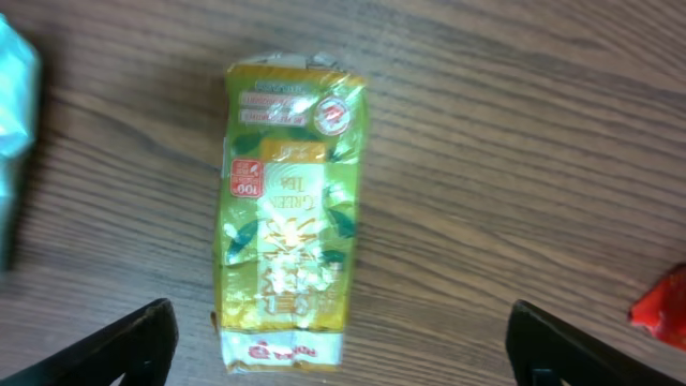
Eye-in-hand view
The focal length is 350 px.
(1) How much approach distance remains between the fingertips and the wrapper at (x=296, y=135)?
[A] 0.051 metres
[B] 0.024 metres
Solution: [A] 0.051 metres
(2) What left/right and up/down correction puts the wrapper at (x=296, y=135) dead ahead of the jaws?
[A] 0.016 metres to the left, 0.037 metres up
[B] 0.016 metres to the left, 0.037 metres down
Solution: [A] 0.016 metres to the left, 0.037 metres up
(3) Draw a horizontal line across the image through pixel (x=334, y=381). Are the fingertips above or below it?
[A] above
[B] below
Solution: [A] above
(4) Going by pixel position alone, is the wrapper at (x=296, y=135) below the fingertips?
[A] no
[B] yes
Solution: [A] no
